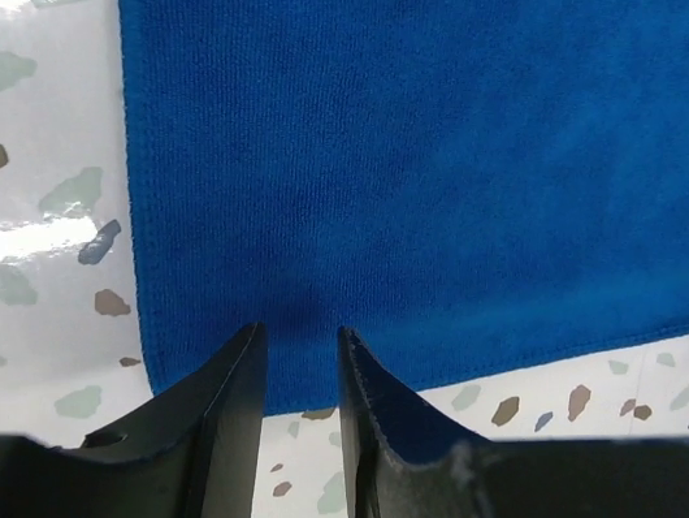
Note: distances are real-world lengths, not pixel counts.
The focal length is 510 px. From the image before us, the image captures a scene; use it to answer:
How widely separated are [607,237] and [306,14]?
136mm

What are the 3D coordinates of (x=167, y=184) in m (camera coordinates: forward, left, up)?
(0.136, 0.048, 0.020)

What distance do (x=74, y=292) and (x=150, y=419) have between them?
8.5 cm

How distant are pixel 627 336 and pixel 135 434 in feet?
0.696

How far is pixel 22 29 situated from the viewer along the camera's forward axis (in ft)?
0.385

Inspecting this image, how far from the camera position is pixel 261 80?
0.439 feet

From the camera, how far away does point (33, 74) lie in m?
0.122

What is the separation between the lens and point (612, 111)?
0.563 feet

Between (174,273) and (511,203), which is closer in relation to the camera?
(174,273)

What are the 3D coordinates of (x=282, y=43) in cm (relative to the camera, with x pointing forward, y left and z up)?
(13.2, 1.6, 5.7)

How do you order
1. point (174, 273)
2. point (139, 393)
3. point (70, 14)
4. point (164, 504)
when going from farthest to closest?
point (139, 393)
point (174, 273)
point (70, 14)
point (164, 504)

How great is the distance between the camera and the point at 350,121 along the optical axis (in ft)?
0.477

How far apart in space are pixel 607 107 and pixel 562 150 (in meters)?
0.021

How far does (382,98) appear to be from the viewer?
0.477 ft

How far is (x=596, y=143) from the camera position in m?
0.175

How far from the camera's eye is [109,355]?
0.520ft

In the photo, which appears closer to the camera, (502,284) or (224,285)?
(224,285)

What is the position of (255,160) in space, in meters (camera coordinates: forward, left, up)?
(0.142, 0.025, 0.028)

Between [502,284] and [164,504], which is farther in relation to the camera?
[502,284]

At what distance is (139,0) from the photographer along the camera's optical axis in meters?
0.117

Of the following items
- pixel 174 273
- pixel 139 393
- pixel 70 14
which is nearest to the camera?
pixel 70 14

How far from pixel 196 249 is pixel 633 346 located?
200mm

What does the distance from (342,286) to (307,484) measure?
0.310 ft
